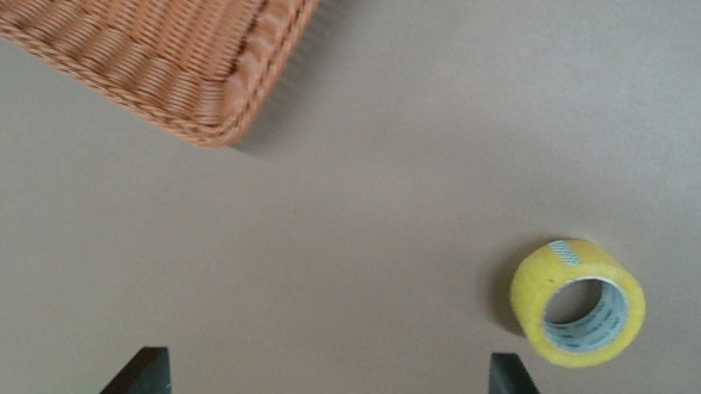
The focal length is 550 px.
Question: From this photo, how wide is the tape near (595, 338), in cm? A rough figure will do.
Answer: 12

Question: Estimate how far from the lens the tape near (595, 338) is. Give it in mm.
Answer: 514

